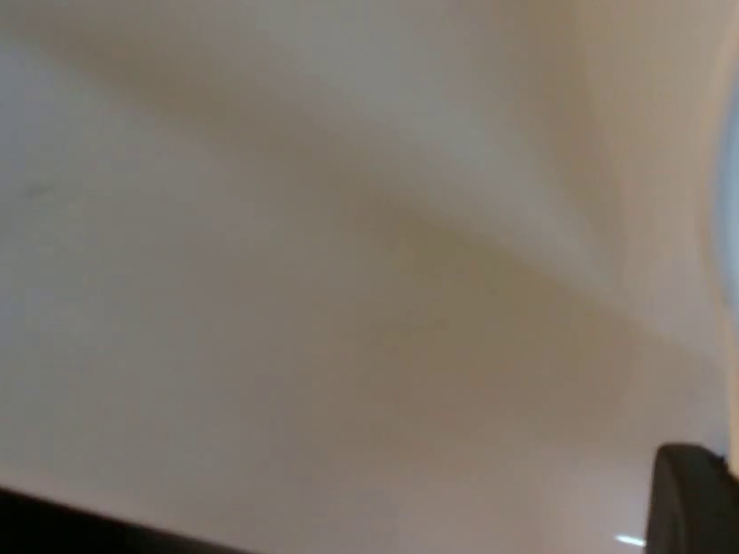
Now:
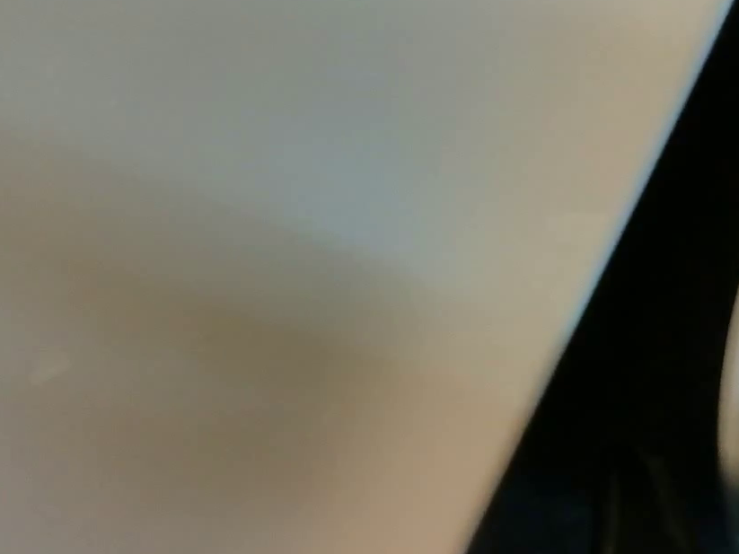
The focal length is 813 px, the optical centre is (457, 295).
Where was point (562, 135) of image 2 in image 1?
out of view
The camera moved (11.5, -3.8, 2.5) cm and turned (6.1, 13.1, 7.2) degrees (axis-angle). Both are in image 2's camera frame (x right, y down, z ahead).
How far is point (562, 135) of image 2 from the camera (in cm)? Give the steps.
Match in image 1: out of view, so can't triangulate
Depth by eye ≈ 10.0 cm
